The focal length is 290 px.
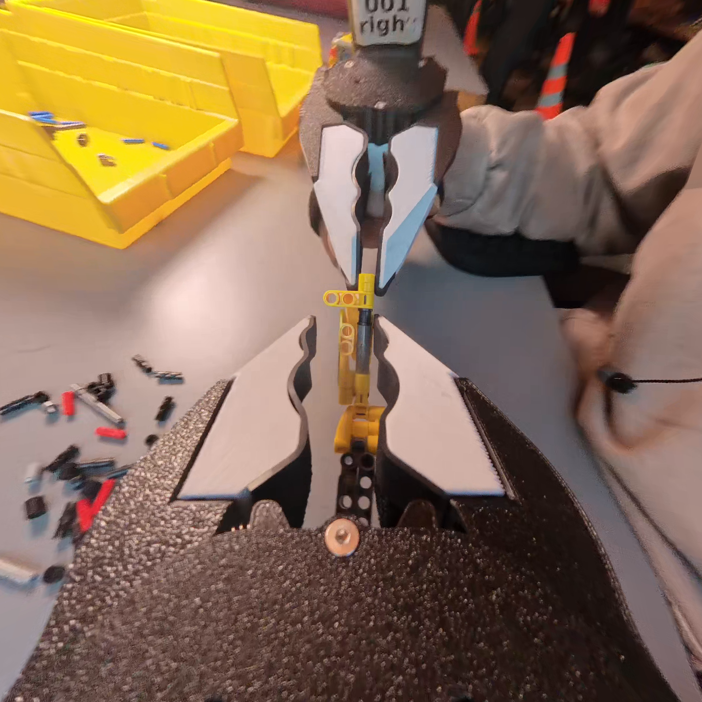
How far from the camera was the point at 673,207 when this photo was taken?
0.210 metres

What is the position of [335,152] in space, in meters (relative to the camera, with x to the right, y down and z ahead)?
(-0.008, -0.109, 0.162)

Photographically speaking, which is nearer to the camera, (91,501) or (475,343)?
(91,501)

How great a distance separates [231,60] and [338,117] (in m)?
0.253

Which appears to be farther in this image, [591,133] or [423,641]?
[591,133]

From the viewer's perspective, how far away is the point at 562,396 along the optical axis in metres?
0.235

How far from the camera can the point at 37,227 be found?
0.269 metres

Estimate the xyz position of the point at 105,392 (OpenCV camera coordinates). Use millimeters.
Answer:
(-154, 26, 185)

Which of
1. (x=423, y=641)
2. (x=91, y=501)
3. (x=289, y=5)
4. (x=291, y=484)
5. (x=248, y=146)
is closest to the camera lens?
(x=423, y=641)

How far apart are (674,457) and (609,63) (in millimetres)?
3665

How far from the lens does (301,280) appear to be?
274mm

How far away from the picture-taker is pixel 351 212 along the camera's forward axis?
0.483 feet

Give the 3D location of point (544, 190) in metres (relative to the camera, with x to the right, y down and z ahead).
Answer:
(0.189, -0.156, 0.287)

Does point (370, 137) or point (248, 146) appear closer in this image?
point (370, 137)

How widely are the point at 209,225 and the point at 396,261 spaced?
0.808 feet

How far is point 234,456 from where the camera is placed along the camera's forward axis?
7.1 centimetres

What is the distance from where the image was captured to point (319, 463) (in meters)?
0.183

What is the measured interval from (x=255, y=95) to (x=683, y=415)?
47.3cm

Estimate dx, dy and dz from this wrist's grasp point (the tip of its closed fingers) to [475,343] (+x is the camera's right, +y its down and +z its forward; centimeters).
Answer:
(10.9, 0.8, 10.4)

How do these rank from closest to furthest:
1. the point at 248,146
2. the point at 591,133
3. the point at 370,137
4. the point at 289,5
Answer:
the point at 370,137 < the point at 591,133 < the point at 248,146 < the point at 289,5

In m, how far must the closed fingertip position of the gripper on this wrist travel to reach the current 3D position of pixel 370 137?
0.122

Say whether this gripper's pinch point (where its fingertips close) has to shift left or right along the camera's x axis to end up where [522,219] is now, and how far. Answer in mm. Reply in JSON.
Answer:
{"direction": "right", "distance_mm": 178}

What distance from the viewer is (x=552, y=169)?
0.279 m

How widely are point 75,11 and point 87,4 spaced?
0.067 feet

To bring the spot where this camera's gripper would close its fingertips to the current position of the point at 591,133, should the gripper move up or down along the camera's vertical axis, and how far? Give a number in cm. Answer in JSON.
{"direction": "up", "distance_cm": 19.4}

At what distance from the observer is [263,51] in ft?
1.495

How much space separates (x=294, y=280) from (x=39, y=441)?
201 millimetres
